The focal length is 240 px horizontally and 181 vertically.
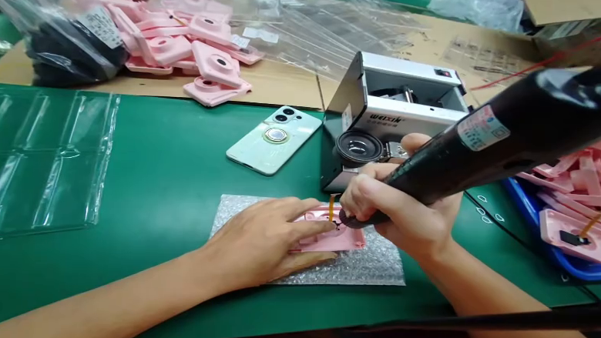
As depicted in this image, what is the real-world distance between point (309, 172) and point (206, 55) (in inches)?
10.63

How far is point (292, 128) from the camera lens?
37.5cm

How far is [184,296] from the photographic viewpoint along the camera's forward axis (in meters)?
0.178

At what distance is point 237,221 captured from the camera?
0.777ft

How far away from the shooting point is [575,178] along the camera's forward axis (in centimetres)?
37.3

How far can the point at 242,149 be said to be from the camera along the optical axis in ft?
1.095

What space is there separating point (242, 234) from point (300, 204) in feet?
0.249

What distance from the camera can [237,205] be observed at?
28.8 cm

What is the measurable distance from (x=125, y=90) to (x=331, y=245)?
1.397 feet

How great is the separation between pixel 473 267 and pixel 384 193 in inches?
5.19

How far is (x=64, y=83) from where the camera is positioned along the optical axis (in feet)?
1.145

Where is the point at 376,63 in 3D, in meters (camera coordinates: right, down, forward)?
(0.085, -0.156, 0.276)

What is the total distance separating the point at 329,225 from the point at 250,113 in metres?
0.261

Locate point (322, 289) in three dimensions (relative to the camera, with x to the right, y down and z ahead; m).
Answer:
(0.023, 0.167, 0.245)

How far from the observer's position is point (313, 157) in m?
0.360

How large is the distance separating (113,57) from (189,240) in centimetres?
36.4

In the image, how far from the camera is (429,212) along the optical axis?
149 mm

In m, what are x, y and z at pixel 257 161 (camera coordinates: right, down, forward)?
(-0.058, -0.013, 0.326)
